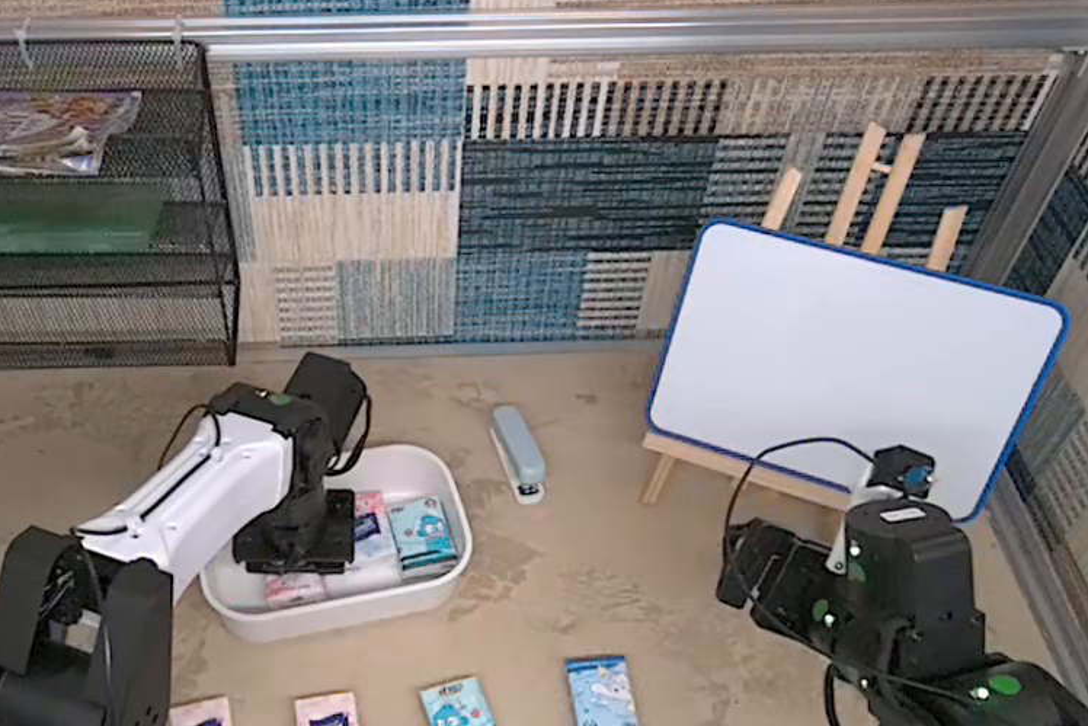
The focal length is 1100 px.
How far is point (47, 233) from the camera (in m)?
0.946
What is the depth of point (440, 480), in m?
1.039
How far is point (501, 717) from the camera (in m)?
0.943
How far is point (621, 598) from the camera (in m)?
1.036
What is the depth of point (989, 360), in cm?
89.2
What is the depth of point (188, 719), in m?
0.925
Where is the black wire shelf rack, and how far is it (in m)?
(173, 306), 1.214 m
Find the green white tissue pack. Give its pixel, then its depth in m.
(422, 528), 1.042 m
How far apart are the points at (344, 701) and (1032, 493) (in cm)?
74.5
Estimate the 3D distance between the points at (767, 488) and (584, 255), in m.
0.327
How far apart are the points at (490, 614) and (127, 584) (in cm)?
51.0
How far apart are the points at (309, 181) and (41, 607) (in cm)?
63.6
